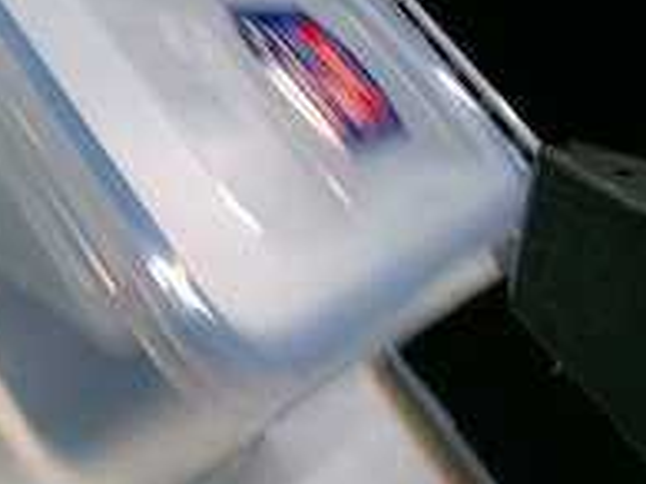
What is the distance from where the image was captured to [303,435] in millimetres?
515

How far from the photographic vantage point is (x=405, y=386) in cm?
64.3

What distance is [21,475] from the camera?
1.144 feet

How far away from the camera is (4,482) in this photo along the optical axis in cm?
34.0

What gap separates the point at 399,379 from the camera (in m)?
0.639
